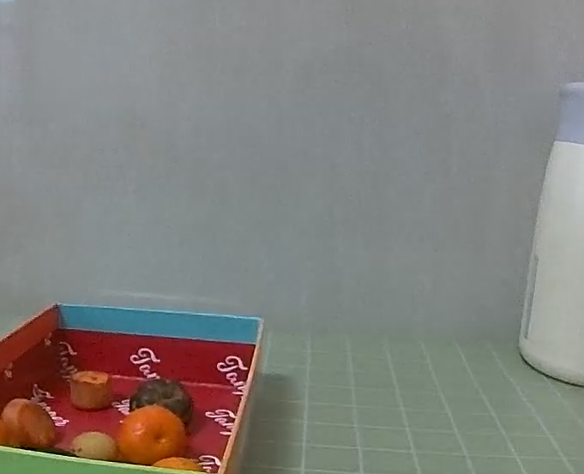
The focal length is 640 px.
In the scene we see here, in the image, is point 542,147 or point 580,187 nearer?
point 580,187

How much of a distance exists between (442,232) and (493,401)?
0.21m

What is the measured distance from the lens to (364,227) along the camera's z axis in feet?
2.12

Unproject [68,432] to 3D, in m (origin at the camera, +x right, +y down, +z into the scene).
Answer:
(-0.140, 0.123, 0.374)

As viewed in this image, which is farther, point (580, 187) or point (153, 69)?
point (153, 69)

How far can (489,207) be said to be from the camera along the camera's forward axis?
63.6 cm

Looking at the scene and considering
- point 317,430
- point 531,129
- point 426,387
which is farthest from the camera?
point 531,129

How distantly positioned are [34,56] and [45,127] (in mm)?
82

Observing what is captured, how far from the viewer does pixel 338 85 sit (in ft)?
2.07

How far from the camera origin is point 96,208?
0.66 metres

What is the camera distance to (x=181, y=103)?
2.105 feet

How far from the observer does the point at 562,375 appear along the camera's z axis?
53.0 cm

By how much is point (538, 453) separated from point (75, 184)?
518 millimetres

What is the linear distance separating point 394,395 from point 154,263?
0.998ft

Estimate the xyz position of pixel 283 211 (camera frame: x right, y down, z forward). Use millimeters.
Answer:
(-8, -26, 650)

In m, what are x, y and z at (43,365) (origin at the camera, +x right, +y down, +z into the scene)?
(-0.182, 0.092, 0.438)

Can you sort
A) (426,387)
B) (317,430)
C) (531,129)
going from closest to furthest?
1. (317,430)
2. (426,387)
3. (531,129)

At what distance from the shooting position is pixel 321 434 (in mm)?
412

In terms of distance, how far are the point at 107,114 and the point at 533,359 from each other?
1.590 ft

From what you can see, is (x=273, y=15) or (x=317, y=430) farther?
(x=273, y=15)

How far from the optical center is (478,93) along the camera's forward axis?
0.62m

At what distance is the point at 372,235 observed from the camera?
648mm

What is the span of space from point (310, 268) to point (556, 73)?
336 mm
